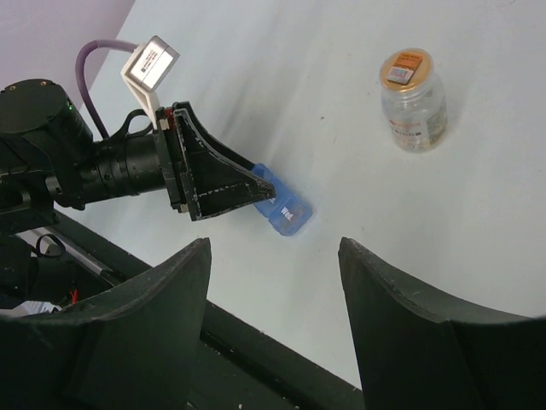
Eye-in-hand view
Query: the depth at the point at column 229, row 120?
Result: 46.3 centimeters.
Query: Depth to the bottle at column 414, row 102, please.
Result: 25.7 centimeters.
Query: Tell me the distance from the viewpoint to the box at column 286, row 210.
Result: 34.9 centimeters.
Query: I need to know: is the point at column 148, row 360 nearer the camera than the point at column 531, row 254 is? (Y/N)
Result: Y.
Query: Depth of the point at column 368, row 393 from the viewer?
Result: 10.1 centimeters.
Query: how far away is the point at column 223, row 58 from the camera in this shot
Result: 51.4 centimeters.
